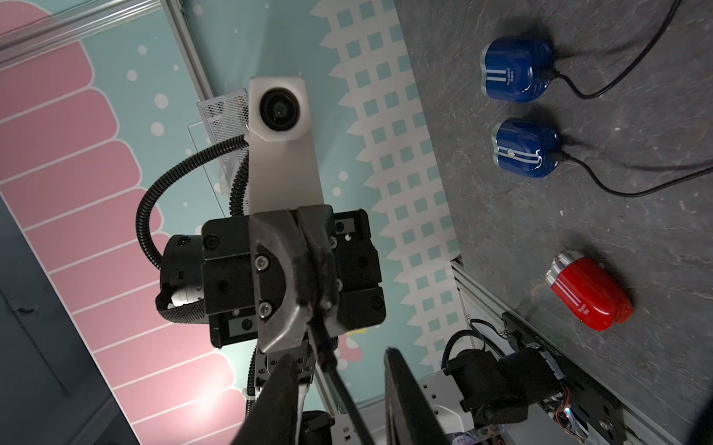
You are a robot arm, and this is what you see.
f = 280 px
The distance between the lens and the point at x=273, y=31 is 58.9 centimetres.
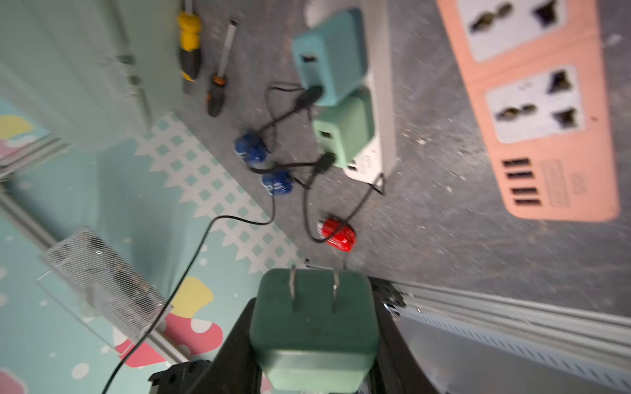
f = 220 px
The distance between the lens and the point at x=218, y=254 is 70.4 centimetres.
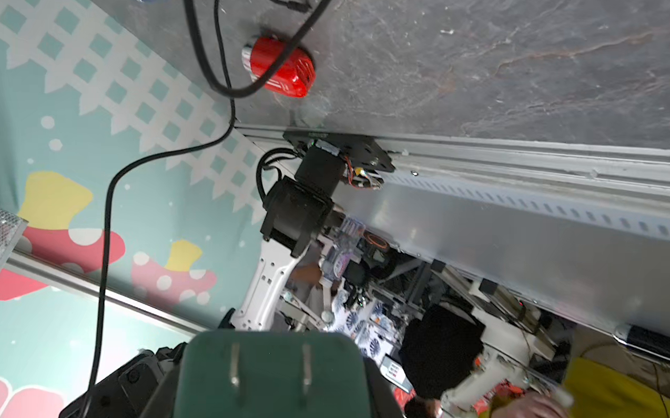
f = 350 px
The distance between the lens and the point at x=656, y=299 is 46.5 centimetres.
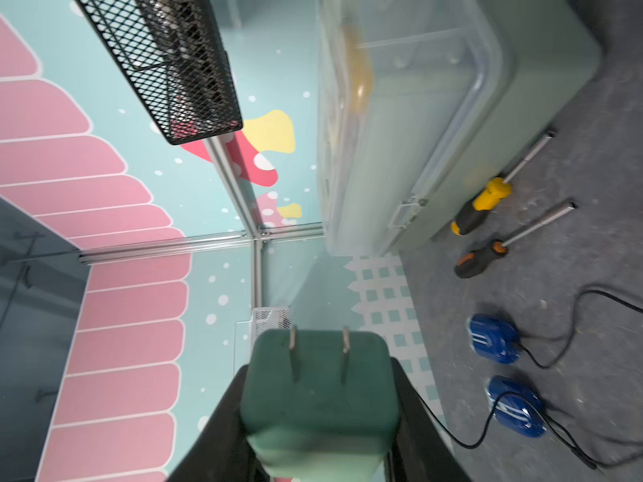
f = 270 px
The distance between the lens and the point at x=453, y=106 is 23.6 centimetres.
